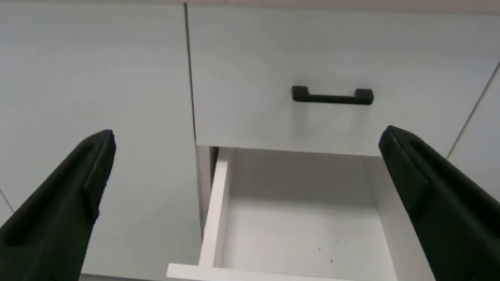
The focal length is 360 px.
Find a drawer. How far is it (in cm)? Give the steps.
Location: (424, 58)
Edge pixels: (193, 77), (484, 87)
Size in pixels = √((484 − 193)² + (87 − 77)²) = 291 px
Real size ≈ 36.2 cm
Depth = focal length × real size / size in pixels = 360 × 36.2 / 291 = 44.8 cm
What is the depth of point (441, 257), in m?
0.096
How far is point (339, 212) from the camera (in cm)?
65.2
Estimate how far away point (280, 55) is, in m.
0.430
